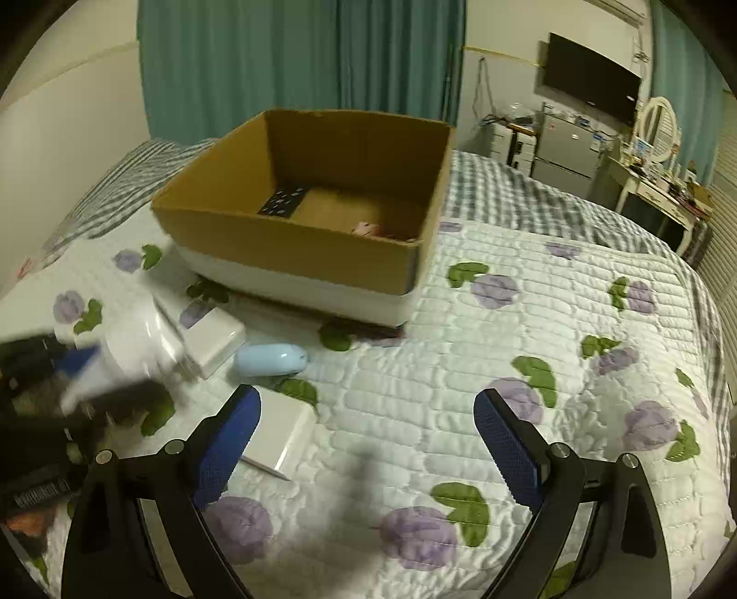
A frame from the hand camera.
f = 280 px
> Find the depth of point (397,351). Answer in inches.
The camera is 8.4 inches from point (397,351).
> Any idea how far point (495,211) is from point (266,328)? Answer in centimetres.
About 30.3 centimetres apart.
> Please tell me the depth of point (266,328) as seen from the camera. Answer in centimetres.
I'd estimate 23.4 centimetres.
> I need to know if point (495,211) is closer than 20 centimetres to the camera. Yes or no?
no
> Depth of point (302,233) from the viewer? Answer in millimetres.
Point (302,233) sits about 154 millimetres away.
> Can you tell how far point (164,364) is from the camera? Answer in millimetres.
Somewhere near 120 millimetres.
